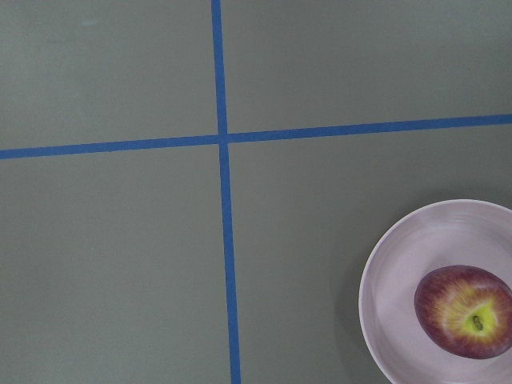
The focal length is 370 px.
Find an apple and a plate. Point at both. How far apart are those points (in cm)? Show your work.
Apple: at (462, 303), depth ≈ 30.2 cm
Plate: at (450, 232), depth ≈ 37.1 cm
Gap in the image plane ≈ 5.7 cm
Depth gap = 37.1 − 30.2 = 6.9 cm
Straight-line distance = √(gap in the image plane² + depth gap²) = √(5.7² + 6.9²) = 8.9 cm
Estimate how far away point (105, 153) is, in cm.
40.5
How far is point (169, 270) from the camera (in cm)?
39.2
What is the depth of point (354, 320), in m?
0.378
